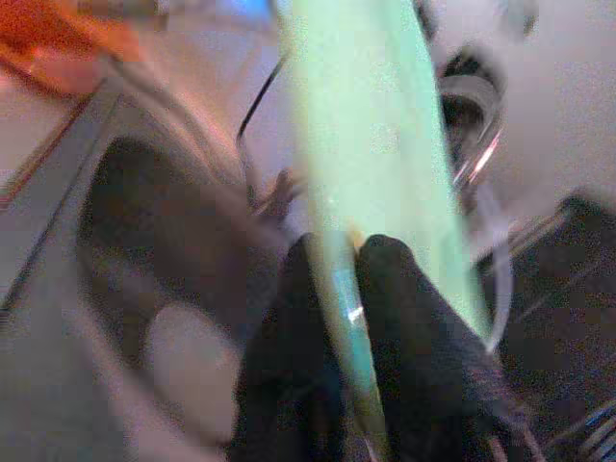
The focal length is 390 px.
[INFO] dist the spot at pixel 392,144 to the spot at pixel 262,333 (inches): 4.8
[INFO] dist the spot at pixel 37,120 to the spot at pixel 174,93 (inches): 10.7
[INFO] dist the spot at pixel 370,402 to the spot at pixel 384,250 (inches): 1.1
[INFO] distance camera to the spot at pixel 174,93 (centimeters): 49.7
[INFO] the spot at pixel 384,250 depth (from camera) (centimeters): 7.7
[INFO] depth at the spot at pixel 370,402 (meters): 0.065
